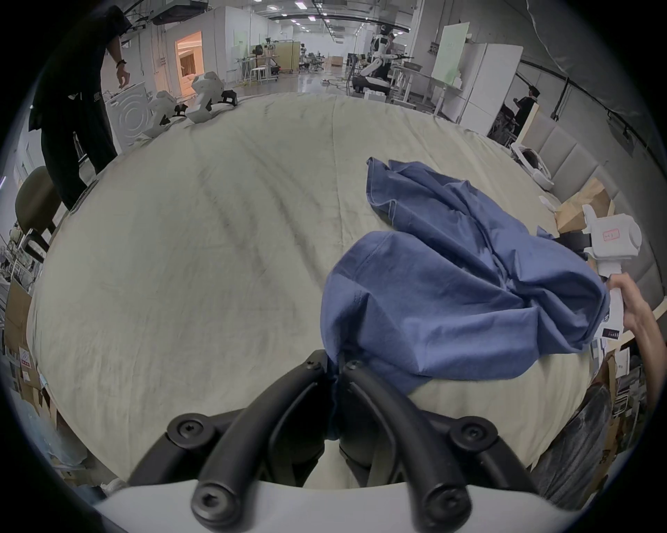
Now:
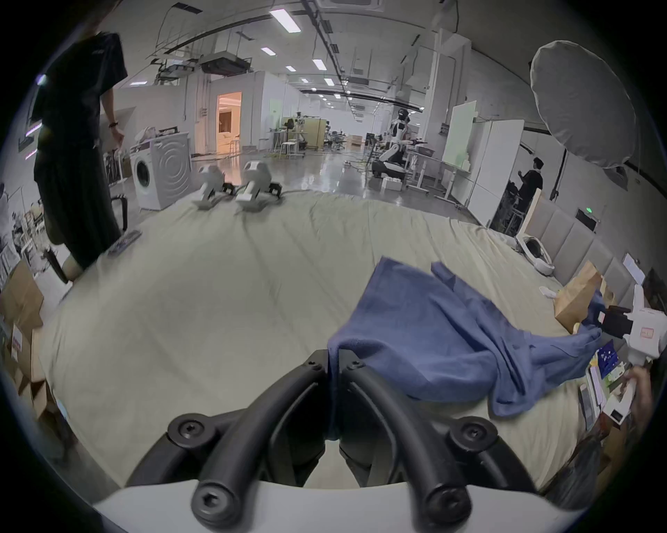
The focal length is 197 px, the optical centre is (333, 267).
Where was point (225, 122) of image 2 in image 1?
[188, 66]
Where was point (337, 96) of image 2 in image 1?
[311, 18]
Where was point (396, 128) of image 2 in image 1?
[378, 42]
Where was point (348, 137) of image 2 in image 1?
[327, 58]
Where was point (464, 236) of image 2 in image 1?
[451, 130]
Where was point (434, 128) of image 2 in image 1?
[422, 46]
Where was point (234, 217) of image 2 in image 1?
[183, 131]
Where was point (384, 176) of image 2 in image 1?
[365, 90]
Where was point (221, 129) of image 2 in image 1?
[184, 73]
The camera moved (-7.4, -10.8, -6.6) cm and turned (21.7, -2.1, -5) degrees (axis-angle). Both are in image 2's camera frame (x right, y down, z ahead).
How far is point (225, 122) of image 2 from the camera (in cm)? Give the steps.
Same point in image 1: (188, 66)
Lens distortion: too large to triangulate
Depth by eye ≈ 501.4 cm
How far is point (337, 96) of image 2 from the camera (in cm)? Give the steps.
Same point in image 1: (311, 18)
Lens distortion: too large to triangulate
Depth by eye ≈ 499.8 cm
